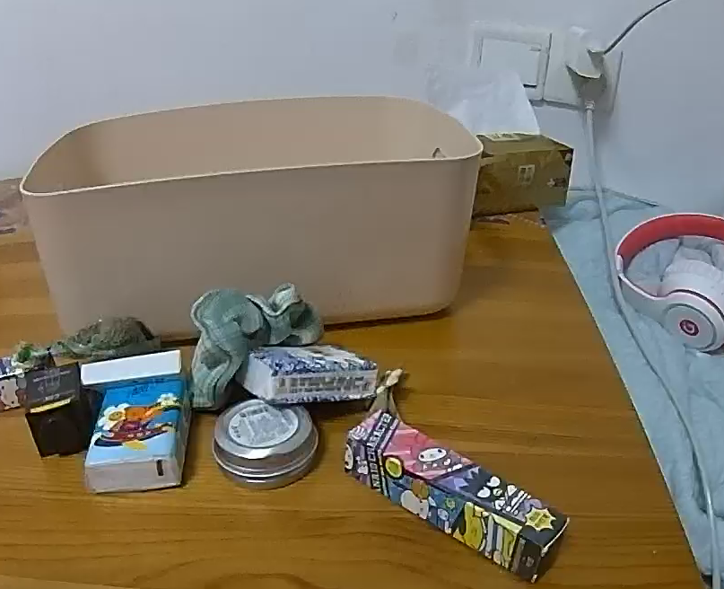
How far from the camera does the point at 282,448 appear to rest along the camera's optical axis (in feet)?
1.013

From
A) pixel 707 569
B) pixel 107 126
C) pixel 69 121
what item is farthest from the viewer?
pixel 69 121

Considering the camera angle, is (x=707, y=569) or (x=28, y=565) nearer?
(x=28, y=565)

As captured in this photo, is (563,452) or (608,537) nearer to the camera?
(608,537)

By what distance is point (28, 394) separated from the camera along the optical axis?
0.331 metres

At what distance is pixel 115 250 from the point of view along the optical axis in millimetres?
375

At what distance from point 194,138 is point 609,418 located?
39.0cm

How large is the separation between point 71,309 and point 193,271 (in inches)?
3.30

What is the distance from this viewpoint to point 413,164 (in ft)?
1.257

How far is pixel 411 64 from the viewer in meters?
0.741

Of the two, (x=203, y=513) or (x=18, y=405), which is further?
(x=18, y=405)

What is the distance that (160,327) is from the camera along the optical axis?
41.0 cm

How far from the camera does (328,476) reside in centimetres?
32.1

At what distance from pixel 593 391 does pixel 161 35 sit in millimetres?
630

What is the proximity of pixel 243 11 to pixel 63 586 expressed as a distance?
0.649 m

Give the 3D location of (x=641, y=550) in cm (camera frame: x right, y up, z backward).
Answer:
(13.1, -11.5, -27.7)

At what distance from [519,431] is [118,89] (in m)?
0.653

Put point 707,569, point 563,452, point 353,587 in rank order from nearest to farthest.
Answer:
point 353,587
point 563,452
point 707,569

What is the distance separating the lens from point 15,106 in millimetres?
773

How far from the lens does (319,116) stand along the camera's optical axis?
0.555m

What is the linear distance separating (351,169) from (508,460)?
0.592ft

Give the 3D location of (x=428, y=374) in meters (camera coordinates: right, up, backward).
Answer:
(0.039, -0.048, -0.398)

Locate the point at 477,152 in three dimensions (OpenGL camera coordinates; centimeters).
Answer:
(6.9, 8.9, -40.4)
